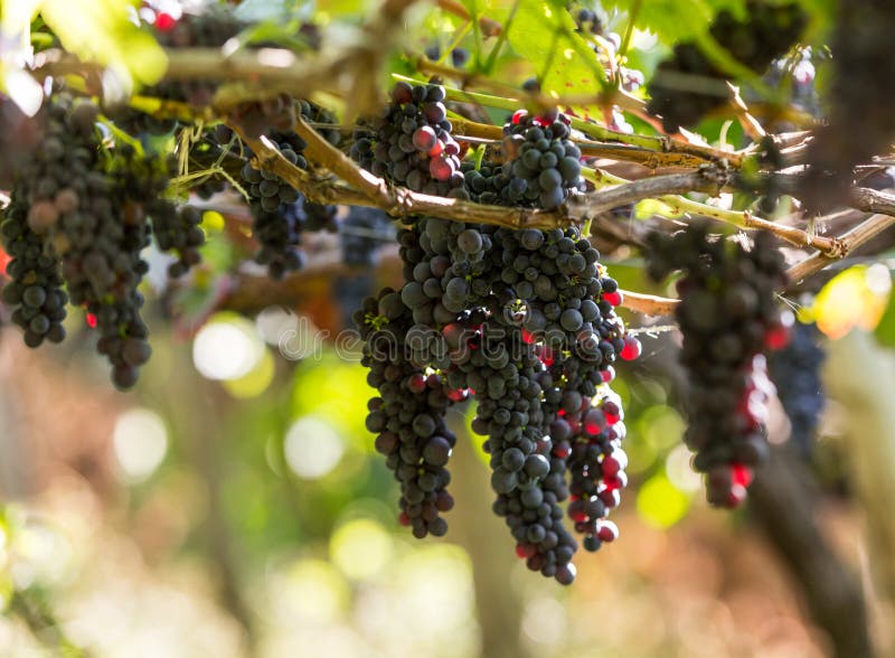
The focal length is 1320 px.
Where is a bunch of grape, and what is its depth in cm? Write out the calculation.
Pixel: (520, 368)
Edge pixels: (467, 224), (587, 546)
Size in the image = sqrt((587 - 467)^2 + (546 - 224)^2) = 344 px
Physical size ≈ 18.3 cm
Depth = focal length * physical size / size in the image = 1320 * 18.3 / 344 = 70.2 cm
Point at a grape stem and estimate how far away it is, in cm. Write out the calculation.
Pixel: (382, 189)
Edge pixels: (231, 125), (570, 223)
Size in the image = sqrt((570 - 231)^2 + (223 - 125)^2) = 353 px
Physical size ≈ 17.9 cm
Depth = focal length * physical size / size in the image = 1320 * 17.9 / 353 = 66.9 cm
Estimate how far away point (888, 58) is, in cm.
55.4
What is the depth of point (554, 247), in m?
0.682
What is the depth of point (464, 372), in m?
0.701
